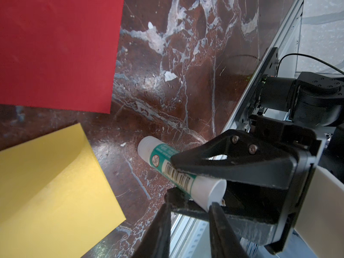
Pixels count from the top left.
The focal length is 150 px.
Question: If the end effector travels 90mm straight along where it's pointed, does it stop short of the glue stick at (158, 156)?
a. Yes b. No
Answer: b. No

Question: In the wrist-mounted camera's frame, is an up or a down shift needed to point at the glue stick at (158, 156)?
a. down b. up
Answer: b. up

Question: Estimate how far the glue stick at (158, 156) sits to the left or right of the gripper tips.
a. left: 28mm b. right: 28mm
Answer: a. left: 28mm

